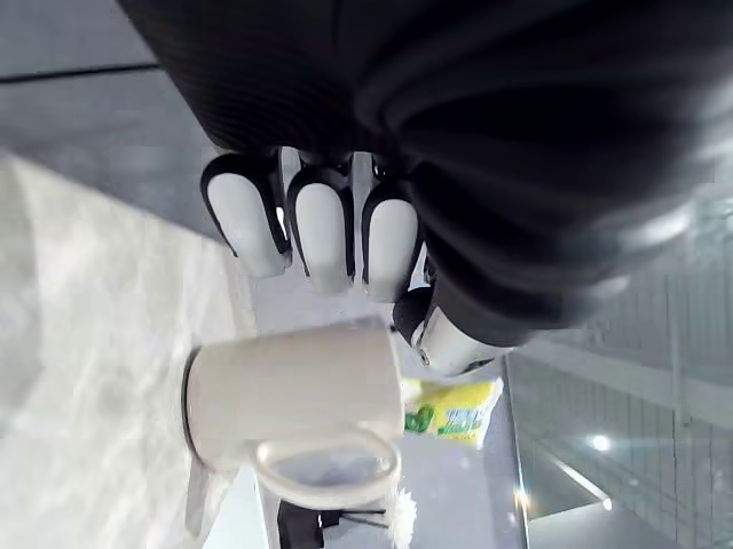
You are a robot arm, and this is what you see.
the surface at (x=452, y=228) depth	0.063 m
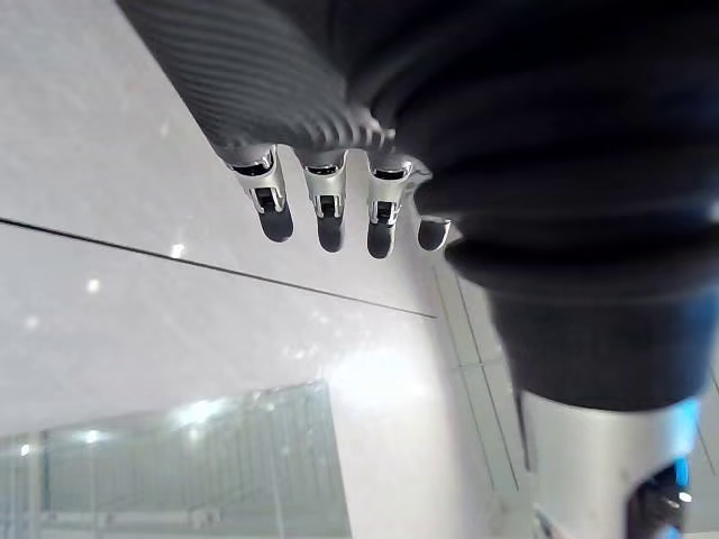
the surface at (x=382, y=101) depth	0.067 m
